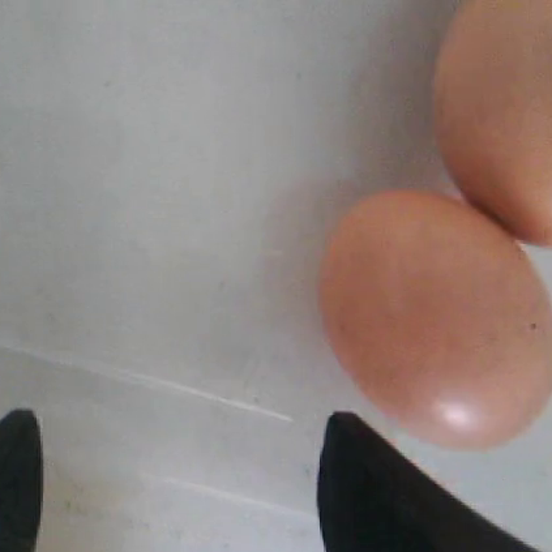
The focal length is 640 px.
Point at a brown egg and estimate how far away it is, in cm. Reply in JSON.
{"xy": [440, 316], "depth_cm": 11.1}
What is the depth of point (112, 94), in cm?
13.9
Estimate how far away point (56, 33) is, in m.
0.134
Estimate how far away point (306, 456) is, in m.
0.165
